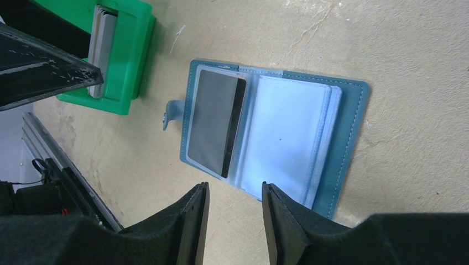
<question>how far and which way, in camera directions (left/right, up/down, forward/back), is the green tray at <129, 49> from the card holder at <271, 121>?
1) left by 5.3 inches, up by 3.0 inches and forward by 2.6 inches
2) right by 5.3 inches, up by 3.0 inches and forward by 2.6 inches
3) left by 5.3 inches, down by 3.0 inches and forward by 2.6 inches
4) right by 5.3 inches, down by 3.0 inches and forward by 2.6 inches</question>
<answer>1</answer>
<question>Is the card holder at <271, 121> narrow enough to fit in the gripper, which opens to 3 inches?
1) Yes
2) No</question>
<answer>2</answer>
